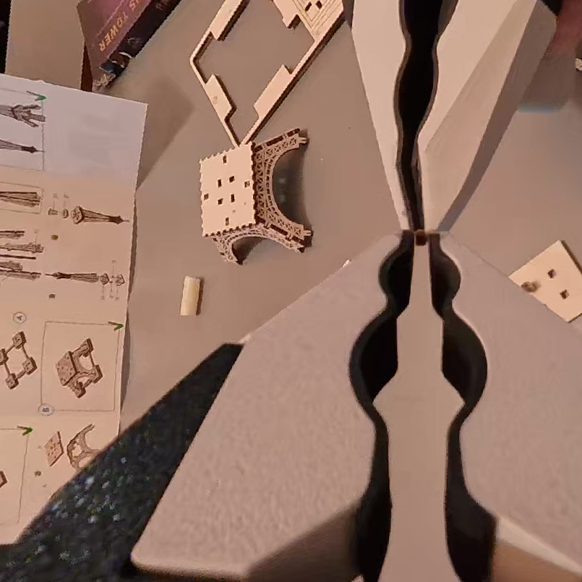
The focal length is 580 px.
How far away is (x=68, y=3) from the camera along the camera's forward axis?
0.57 m

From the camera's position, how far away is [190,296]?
1.345ft

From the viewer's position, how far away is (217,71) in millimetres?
412

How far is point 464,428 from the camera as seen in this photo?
3.06 inches

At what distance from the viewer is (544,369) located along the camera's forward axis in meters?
0.09

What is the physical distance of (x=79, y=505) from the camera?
7.8cm
